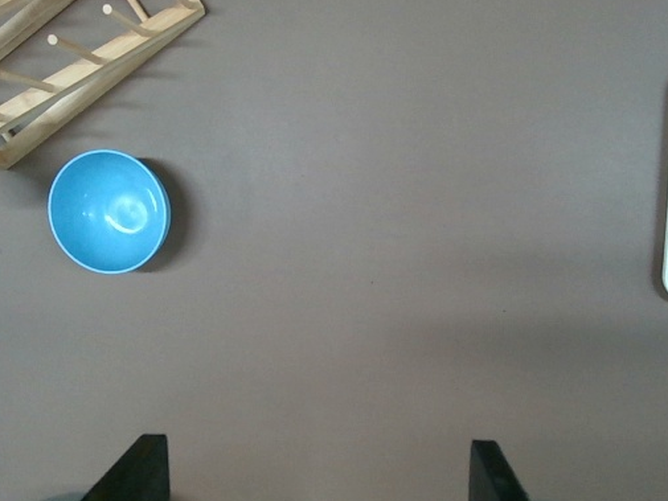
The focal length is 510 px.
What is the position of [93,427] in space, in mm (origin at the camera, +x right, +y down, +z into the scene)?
(-303, 223, 643)

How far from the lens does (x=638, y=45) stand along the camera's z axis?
554 millimetres

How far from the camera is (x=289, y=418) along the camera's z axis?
62.0 centimetres

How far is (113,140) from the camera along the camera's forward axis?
614 mm

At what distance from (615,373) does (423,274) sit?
0.254 m

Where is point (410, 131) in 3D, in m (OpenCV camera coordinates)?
(0.087, -0.134, 0.581)

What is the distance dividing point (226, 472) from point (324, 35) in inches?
21.07

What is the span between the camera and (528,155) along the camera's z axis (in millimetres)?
572

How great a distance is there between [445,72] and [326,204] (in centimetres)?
19.8

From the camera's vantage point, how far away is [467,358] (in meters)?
0.595

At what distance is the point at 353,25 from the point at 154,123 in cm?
25.4

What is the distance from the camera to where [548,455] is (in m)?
0.595

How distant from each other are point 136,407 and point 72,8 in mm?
477

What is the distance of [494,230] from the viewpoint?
58.1 centimetres

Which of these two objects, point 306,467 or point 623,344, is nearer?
point 623,344

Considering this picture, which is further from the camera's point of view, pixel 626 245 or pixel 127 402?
pixel 127 402

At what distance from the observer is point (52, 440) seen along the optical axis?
650 mm

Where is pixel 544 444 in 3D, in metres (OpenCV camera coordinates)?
(0.252, 0.233, 0.594)

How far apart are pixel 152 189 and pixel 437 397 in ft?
1.334

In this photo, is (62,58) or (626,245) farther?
(62,58)

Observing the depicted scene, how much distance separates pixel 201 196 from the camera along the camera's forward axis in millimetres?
608
